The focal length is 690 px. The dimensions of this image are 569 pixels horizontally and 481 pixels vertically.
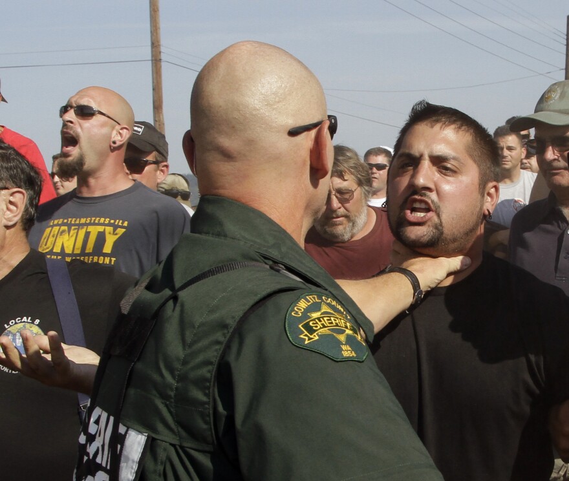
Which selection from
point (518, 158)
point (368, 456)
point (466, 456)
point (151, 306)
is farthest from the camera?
point (518, 158)

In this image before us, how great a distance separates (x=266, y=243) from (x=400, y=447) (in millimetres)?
525

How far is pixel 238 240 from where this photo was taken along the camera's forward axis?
148cm

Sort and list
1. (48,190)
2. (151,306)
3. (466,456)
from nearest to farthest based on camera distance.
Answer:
(151,306), (466,456), (48,190)

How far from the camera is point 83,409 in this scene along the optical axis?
268 centimetres

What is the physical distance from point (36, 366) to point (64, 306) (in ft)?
2.71

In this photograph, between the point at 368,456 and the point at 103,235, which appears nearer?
the point at 368,456

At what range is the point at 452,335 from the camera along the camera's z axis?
227cm

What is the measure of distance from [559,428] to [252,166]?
1338mm

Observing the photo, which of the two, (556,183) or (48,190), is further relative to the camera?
(48,190)

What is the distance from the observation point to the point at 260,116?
1.55 metres

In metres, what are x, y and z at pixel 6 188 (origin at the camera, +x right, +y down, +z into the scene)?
(-1.28, -0.24, 3.15)

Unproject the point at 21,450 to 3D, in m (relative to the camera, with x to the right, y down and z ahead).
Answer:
(-1.03, 0.83, 2.71)

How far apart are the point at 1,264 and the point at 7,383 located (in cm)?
56

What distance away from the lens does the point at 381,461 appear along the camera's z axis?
3.78 ft

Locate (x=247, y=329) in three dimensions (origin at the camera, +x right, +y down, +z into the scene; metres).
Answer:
(-0.07, 0.16, 1.25)

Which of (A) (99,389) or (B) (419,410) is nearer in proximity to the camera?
(A) (99,389)

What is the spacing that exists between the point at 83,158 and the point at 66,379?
252 centimetres

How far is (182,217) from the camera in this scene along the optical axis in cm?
422

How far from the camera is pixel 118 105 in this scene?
464cm

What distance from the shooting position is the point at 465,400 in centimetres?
218

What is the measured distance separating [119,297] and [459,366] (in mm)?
1515

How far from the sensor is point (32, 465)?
271 centimetres
